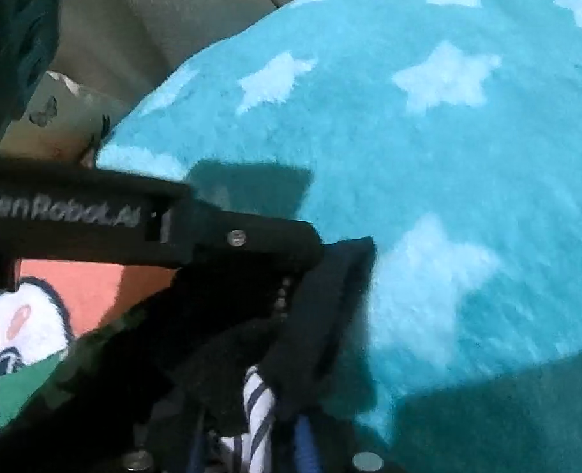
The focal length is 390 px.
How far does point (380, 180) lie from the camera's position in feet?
0.52

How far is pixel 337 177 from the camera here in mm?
171

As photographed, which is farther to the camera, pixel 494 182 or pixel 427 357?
pixel 494 182

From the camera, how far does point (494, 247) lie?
120 millimetres

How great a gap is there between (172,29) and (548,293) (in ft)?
1.12

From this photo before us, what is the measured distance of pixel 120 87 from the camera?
0.32 meters

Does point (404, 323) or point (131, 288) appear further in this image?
point (131, 288)

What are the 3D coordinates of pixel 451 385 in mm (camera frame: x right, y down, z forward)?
(49, 42, 104)

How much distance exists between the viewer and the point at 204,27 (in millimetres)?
315

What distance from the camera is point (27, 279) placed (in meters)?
0.27

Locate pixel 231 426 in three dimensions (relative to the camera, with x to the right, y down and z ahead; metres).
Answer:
(-0.016, 0.053, 0.100)

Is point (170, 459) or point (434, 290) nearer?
point (170, 459)

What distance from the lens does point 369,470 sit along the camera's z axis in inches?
2.81

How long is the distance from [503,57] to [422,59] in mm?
44

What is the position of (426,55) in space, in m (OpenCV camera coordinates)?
(0.074, -0.098, 0.186)

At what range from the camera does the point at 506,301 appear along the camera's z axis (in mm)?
109

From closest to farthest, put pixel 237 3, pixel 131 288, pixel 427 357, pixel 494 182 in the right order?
1. pixel 427 357
2. pixel 494 182
3. pixel 131 288
4. pixel 237 3

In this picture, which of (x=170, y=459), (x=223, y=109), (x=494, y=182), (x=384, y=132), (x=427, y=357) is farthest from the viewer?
(x=223, y=109)

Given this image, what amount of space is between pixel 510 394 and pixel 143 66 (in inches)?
14.04

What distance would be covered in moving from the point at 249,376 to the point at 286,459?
32mm

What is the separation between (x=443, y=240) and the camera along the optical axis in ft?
0.43

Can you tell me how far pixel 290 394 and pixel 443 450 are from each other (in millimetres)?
49

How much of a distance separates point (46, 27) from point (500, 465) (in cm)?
20.6
